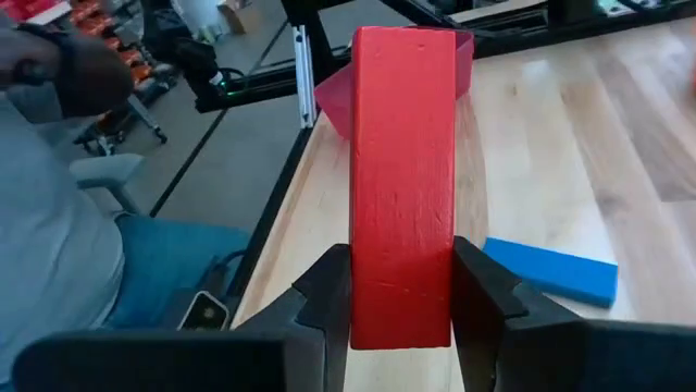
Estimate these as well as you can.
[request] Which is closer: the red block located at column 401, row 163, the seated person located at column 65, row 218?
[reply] the red block
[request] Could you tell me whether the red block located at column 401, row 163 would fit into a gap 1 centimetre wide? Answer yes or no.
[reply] no
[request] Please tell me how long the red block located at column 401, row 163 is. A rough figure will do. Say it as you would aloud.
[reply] nine centimetres
